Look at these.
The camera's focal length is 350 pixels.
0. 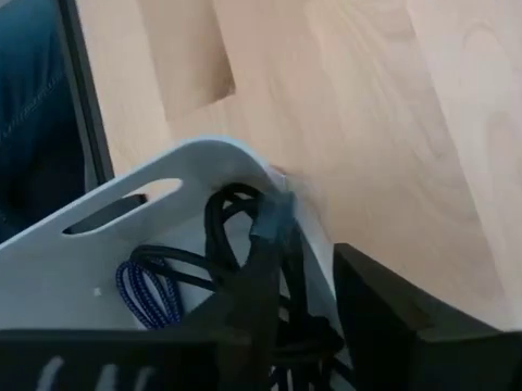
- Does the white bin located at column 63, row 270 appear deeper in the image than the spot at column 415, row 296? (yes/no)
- yes
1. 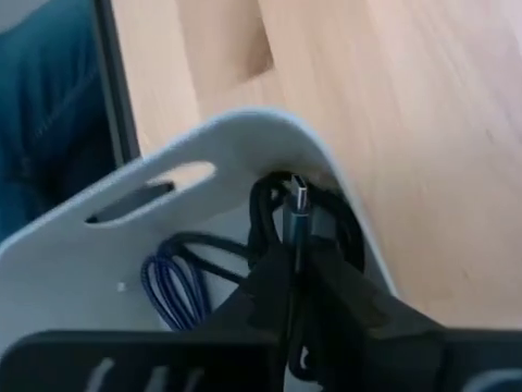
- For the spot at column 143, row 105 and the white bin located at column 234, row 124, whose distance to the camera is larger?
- the spot at column 143, row 105
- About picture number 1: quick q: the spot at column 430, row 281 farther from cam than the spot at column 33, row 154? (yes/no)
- no
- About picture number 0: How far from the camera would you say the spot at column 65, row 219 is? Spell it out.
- thirteen centimetres
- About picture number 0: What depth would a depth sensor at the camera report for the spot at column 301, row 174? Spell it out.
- eighteen centimetres
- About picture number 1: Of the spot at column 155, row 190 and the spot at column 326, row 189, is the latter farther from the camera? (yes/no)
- no
